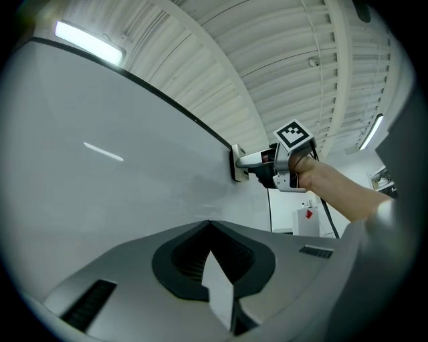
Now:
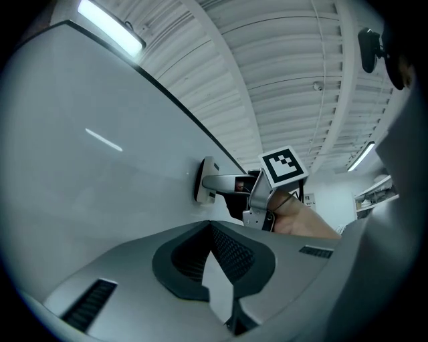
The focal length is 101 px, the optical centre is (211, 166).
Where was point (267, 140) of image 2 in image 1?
[272, 129]
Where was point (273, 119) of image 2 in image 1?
[274, 104]
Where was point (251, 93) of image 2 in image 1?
[245, 80]
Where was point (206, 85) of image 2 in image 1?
[197, 81]
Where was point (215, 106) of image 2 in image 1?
[210, 101]
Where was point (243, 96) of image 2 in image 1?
[237, 85]
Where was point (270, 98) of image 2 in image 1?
[267, 82]
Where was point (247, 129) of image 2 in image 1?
[248, 120]
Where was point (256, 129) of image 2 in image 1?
[258, 118]
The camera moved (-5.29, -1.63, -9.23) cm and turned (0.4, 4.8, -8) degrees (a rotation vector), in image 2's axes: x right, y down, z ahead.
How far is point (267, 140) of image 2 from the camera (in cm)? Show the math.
Same point in image 1: (272, 129)
Lens distortion: too large to triangulate
Estimated depth: about 194.7 cm
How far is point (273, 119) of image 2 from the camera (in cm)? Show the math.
Same point in image 1: (274, 104)
Lens distortion: too large to triangulate
Estimated depth: about 147.5 cm
